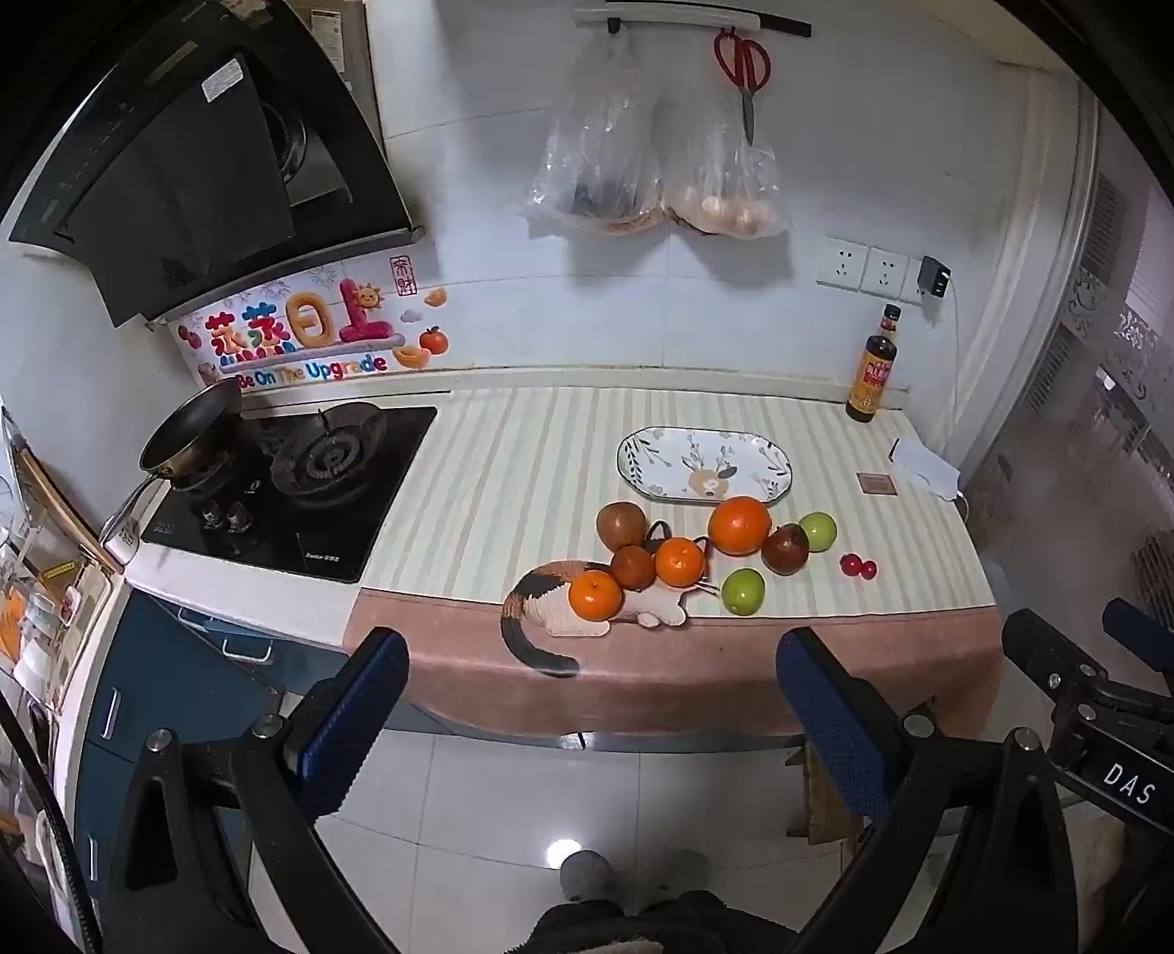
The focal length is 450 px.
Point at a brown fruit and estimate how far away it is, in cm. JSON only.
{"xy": [621, 525], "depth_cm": 57.2}
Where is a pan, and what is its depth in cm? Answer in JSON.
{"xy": [205, 422], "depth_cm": 66.8}
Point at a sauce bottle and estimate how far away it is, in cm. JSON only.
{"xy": [878, 356], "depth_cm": 66.3}
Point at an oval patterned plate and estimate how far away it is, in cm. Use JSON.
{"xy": [695, 465], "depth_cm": 69.6}
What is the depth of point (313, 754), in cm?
6.3
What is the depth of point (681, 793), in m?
0.990
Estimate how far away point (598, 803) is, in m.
0.984
